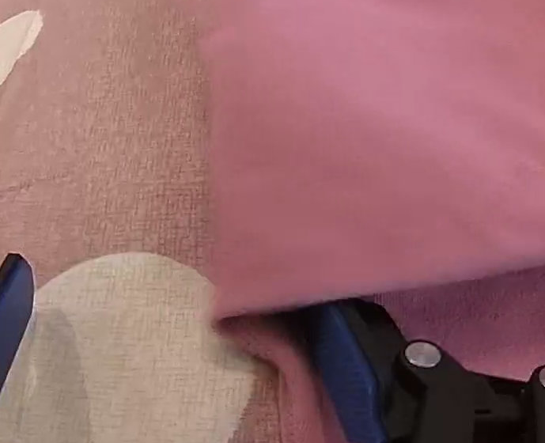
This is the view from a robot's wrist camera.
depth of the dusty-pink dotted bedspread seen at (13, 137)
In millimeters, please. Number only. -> 157
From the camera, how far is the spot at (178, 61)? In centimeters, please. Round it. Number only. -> 17
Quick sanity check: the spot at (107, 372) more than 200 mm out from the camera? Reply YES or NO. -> NO
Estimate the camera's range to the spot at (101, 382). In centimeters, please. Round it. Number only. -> 11
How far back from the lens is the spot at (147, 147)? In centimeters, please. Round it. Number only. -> 15
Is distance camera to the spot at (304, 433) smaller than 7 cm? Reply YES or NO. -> NO
